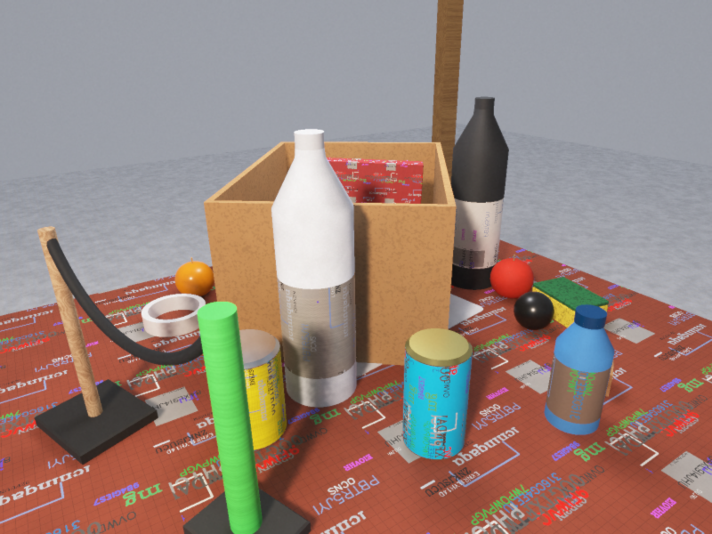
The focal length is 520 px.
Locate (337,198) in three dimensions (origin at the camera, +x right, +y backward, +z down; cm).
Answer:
(-1.9, -53.3, -7.1)

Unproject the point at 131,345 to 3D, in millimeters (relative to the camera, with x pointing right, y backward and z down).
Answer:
(-202, -466, 71)

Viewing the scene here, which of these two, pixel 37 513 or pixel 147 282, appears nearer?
pixel 37 513

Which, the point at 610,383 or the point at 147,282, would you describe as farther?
the point at 147,282

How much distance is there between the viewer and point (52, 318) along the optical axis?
0.82 m

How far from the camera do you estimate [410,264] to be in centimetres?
63.1

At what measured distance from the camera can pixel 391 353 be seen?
0.69 meters

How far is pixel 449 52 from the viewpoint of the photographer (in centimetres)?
253.7

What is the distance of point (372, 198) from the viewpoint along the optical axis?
78.7cm

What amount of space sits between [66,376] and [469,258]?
2.034 feet

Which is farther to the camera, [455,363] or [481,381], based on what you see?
[481,381]

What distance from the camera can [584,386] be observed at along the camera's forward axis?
54.1 centimetres

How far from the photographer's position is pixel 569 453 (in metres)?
0.54

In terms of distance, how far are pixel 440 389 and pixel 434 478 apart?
94 mm

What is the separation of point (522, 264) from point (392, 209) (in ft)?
1.08

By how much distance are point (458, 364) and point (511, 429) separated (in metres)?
0.15

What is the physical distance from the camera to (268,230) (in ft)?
2.08
